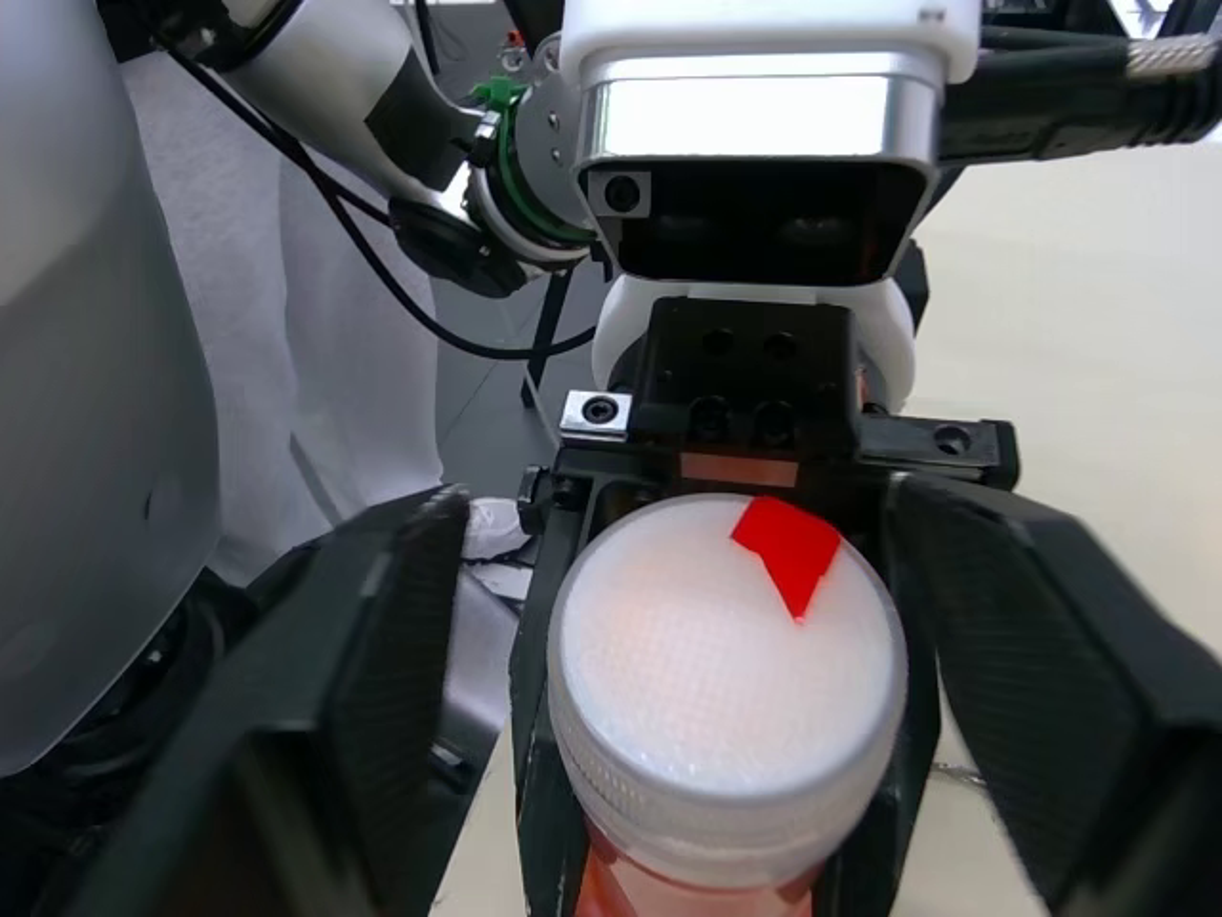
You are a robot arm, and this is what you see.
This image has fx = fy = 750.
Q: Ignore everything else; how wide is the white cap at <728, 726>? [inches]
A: 1.4
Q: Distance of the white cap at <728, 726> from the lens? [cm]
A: 7.2
